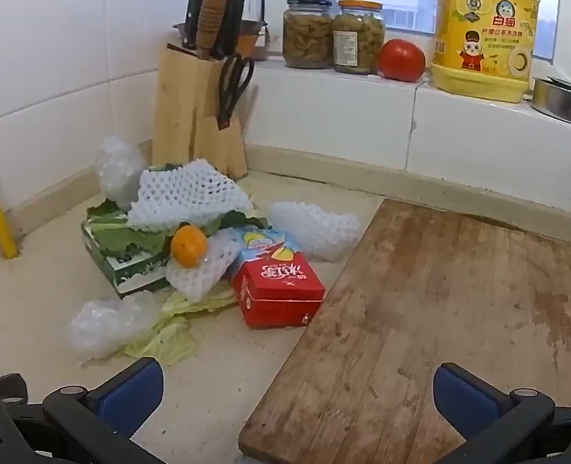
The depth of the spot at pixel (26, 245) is 49 centimeters.
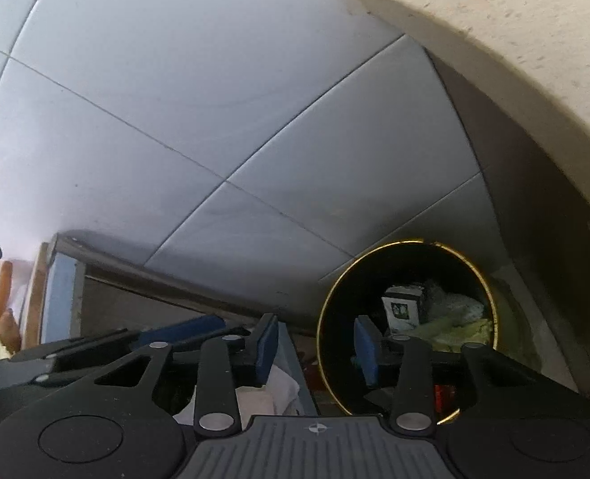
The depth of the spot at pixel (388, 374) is 8 centimeters.
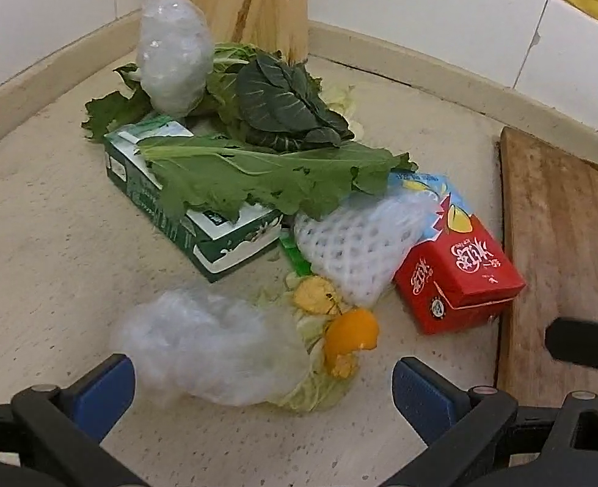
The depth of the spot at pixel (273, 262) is 29 centimeters.
